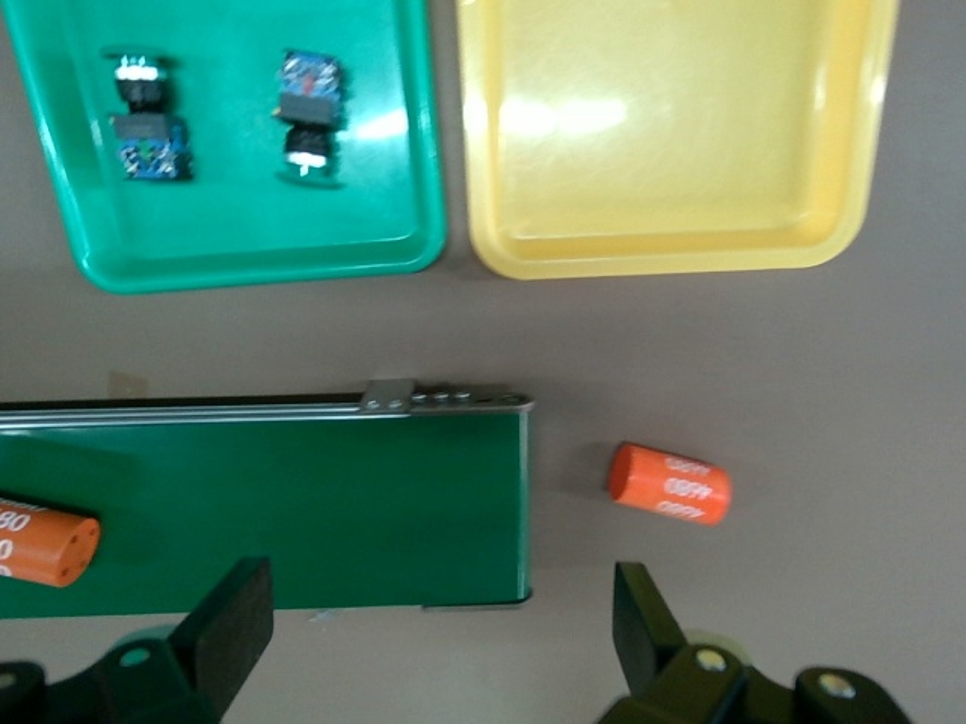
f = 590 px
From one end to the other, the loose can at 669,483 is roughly 93 millimetres.
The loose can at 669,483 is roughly 46 millimetres across.
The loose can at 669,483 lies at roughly 436 millimetres from the camera.
